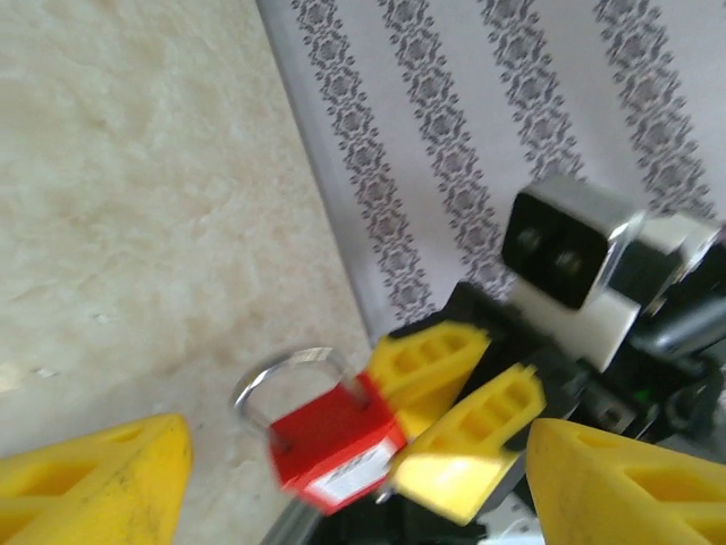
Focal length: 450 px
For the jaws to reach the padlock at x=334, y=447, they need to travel 7 millimeters left, 27 millimeters down and 23 millimeters forward.
